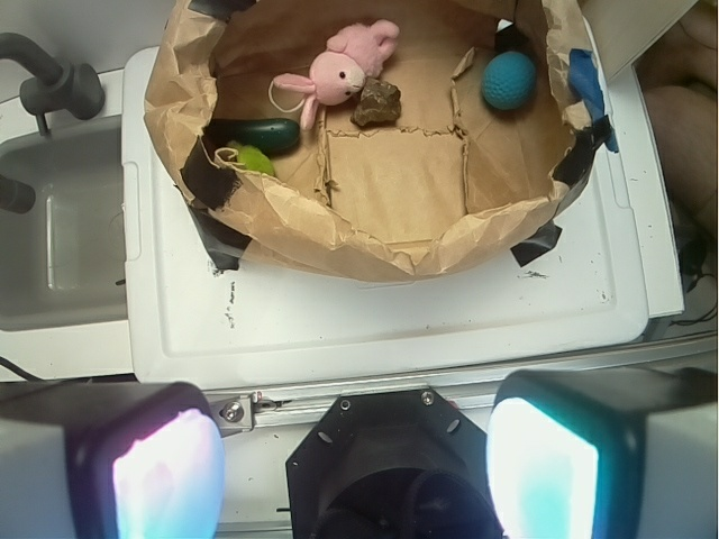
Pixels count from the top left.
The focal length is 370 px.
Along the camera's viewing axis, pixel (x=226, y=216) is 17.8 cm out.
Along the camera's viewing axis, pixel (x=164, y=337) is 28.4 cm out.
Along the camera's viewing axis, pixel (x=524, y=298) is 27.8 cm out.
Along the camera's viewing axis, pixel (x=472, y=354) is 27.5 cm out.
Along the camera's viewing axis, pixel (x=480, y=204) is 27.8 cm out.
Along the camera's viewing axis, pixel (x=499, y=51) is 29.2 cm out.
